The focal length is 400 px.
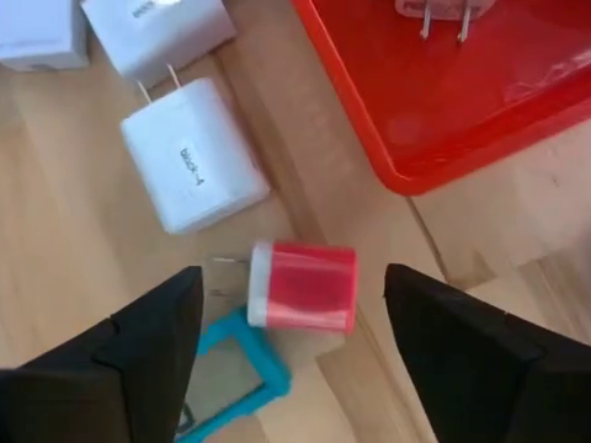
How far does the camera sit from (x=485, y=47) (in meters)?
0.153

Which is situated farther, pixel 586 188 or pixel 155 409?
pixel 586 188

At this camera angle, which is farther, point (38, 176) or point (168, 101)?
point (38, 176)

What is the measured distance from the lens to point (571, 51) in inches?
5.96

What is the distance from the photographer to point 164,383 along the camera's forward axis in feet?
0.244

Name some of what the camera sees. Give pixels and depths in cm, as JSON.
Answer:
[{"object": "pink plug", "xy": [302, 287], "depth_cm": 13.4}, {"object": "white charger", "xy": [195, 171], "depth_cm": 13.5}, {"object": "teal block", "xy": [228, 382], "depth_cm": 14.7}]

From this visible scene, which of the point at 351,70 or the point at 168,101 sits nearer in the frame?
the point at 168,101

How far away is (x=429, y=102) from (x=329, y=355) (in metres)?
0.104

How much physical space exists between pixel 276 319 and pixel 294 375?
0.037m

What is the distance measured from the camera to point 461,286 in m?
0.156

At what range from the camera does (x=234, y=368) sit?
0.484 feet

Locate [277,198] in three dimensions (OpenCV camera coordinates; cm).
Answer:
(-0.8, -0.9, 16.1)

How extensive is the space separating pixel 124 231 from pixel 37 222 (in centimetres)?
4.2

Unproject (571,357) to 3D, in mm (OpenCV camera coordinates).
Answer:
(42, 21, 63)

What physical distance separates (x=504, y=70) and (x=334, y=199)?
7.8 centimetres

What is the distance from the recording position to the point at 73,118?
6.60 inches

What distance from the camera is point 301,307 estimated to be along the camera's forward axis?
135mm

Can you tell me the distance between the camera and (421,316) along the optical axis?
3.52 inches
